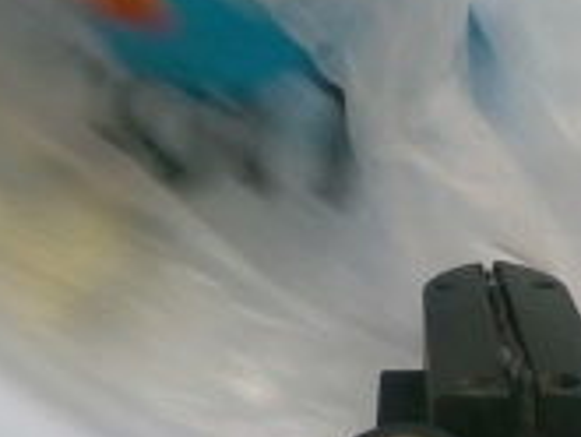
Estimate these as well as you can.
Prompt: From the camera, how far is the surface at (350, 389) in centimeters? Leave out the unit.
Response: 14.4

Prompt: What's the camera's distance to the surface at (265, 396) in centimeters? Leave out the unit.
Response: 15.1

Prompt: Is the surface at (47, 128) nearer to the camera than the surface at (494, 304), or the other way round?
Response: surface at (494, 304)

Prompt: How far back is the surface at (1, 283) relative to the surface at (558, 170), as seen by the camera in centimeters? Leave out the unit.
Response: 3.5

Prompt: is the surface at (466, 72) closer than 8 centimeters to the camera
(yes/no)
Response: no

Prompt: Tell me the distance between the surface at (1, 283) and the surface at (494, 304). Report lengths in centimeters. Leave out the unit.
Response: 13.0

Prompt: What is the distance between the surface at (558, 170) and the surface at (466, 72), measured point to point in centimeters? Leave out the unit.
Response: 3.0

